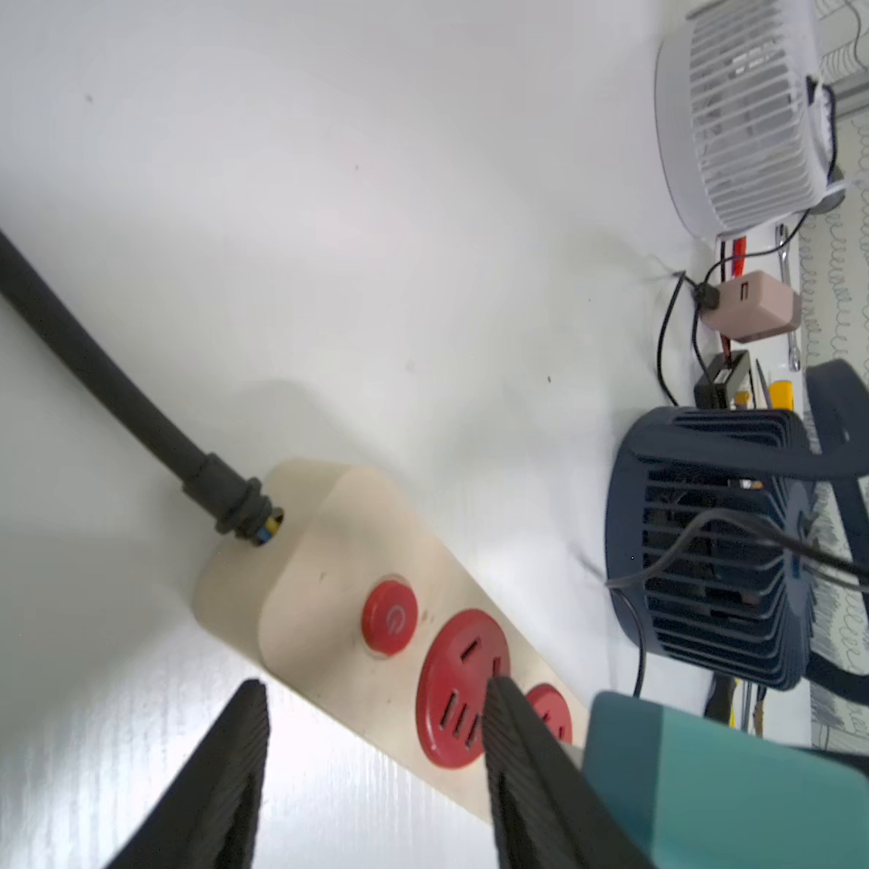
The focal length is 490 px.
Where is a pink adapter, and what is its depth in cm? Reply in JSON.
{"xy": [746, 303], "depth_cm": 32.4}
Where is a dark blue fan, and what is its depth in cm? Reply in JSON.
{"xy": [746, 546], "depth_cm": 21.3}
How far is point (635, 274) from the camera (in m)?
0.279
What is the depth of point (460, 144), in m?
0.179
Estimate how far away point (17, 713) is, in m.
0.090
